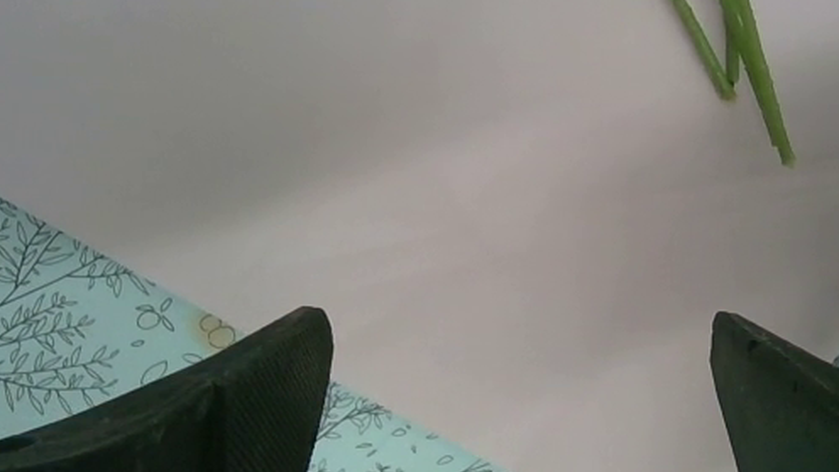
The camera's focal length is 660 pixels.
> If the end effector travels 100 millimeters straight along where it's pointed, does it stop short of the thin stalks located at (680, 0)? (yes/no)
Yes
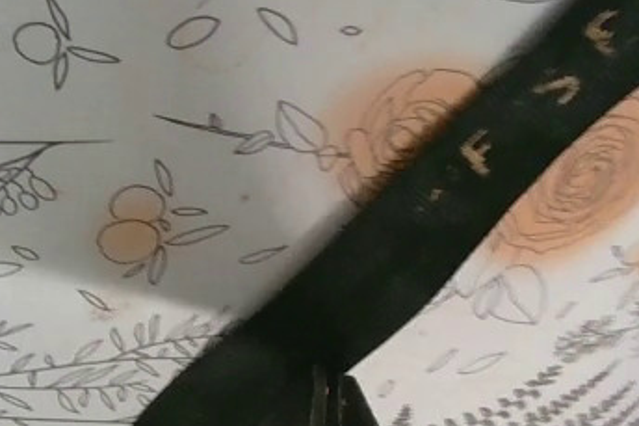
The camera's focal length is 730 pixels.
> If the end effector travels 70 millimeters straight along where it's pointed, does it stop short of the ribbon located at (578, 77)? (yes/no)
No
